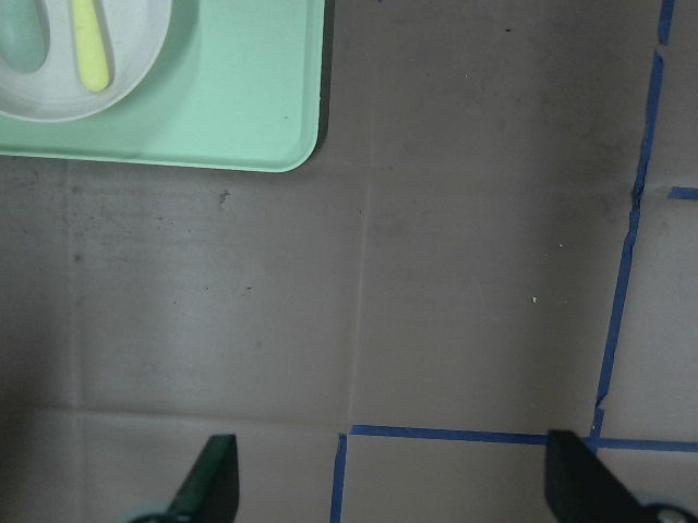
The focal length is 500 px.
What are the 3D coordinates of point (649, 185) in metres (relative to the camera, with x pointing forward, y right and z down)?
(0.433, 0.253, -0.062)

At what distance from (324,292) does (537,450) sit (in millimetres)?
253

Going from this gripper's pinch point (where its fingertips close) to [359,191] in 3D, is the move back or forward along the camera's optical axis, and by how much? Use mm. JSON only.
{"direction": "forward", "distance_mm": 271}

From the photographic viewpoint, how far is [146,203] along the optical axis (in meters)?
0.429

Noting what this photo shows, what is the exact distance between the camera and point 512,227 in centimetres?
43.8

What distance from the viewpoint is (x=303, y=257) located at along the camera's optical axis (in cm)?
44.0

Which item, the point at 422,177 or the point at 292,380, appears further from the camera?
the point at 292,380

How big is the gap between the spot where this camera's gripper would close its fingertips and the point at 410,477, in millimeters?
357

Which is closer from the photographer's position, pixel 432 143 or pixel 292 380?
pixel 432 143

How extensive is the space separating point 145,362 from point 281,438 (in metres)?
0.143

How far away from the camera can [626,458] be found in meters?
0.482

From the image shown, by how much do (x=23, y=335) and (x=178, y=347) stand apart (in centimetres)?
13.8

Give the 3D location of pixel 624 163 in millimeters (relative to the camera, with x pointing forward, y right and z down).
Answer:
(430, 229, -81)

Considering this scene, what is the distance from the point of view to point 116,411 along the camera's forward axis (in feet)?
1.521

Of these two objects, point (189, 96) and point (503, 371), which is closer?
point (189, 96)

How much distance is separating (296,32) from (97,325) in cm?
30.5

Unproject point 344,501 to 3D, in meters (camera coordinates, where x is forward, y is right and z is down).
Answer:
(0.485, -0.011, 0.235)

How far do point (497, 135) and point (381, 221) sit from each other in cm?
12.1

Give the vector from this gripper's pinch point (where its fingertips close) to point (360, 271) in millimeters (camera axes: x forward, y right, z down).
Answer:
(283, -7, -48)

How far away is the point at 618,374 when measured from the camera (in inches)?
18.31

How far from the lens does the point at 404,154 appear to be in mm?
425

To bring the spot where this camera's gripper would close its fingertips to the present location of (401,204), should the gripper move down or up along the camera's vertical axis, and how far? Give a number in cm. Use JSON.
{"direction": "up", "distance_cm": 10.6}

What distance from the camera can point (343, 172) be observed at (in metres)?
0.427

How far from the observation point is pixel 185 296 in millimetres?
444

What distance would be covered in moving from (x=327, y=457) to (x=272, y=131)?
30.2 cm
